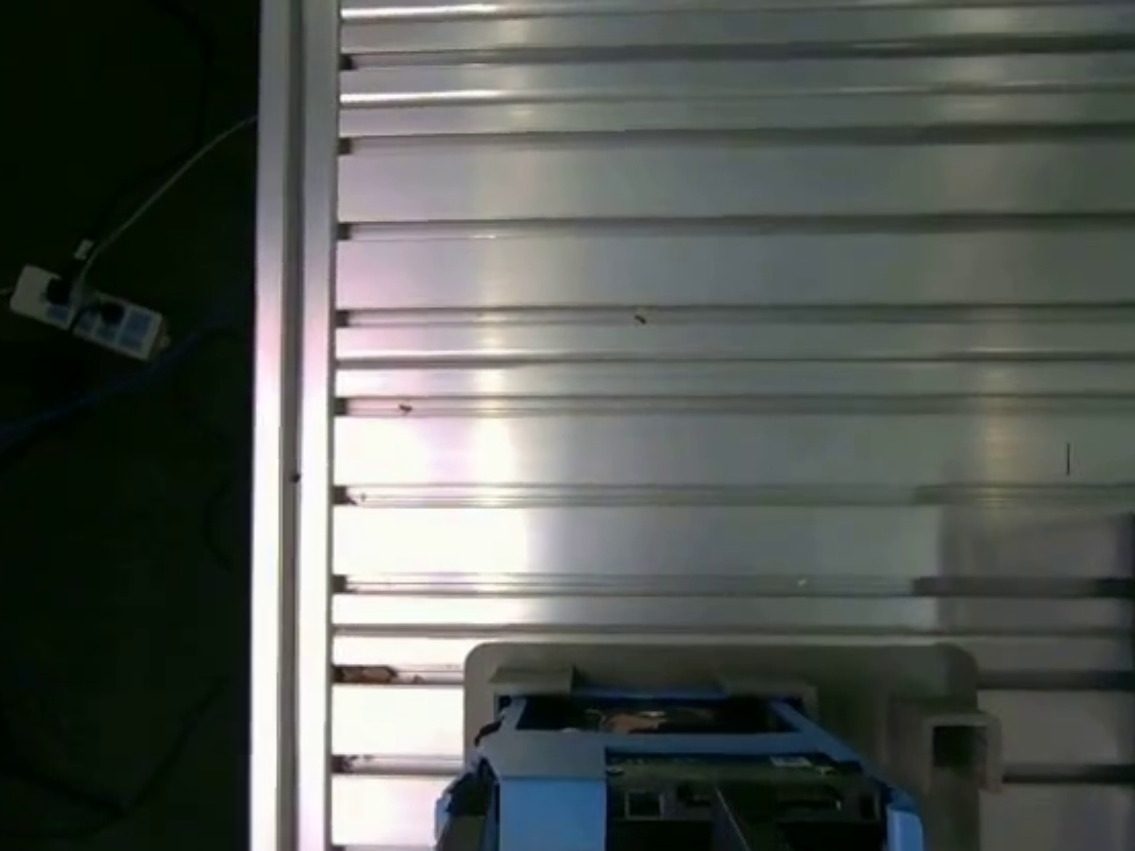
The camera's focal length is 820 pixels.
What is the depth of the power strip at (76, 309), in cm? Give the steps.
Real size ≈ 23.9 cm
Edge pixels: (17, 287), (165, 343)
Size in the image = √((165 − 17)² + (343 − 287)²) = 158 px
Distance from the camera = focal length × real size / size in the image = 820 × 23.9 / 158 = 124.0 cm
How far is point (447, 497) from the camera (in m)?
0.365
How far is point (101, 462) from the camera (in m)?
1.221
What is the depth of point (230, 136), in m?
1.239
